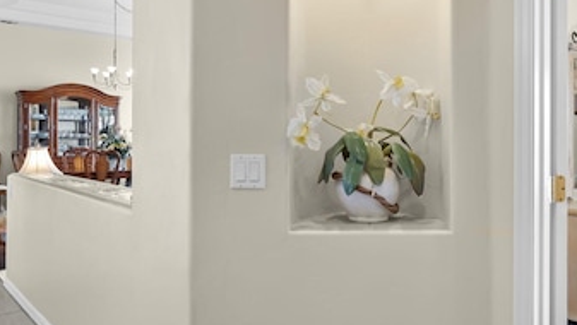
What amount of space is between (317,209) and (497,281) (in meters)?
0.66

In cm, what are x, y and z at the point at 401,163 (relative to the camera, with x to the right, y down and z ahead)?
(38, 0, 173)

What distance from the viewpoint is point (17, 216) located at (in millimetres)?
3896

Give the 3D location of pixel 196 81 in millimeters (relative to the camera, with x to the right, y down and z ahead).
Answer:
(-283, -257, 1708)

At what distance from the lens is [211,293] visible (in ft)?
5.73

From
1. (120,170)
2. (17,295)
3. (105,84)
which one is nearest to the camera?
(17,295)

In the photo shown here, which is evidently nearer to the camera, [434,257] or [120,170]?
[434,257]

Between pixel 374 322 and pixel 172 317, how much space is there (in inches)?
27.2

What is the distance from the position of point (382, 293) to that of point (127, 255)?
1.06 meters

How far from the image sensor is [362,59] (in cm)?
200

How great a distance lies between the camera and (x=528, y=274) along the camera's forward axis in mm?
1501

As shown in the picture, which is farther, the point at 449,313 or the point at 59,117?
the point at 59,117

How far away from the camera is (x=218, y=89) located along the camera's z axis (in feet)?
5.58

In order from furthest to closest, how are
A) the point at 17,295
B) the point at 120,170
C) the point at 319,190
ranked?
1. the point at 120,170
2. the point at 17,295
3. the point at 319,190

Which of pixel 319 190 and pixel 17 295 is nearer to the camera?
pixel 319 190

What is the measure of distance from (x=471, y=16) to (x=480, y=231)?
0.67 meters

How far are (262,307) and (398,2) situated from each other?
118 cm

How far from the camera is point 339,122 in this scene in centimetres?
198

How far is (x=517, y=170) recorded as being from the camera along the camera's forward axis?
150 centimetres

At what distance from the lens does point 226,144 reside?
67.3 inches

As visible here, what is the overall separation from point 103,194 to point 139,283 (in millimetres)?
605

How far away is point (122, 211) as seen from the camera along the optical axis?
7.29 feet

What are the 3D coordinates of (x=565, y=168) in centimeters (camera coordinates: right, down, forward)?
(86, 2, 157)
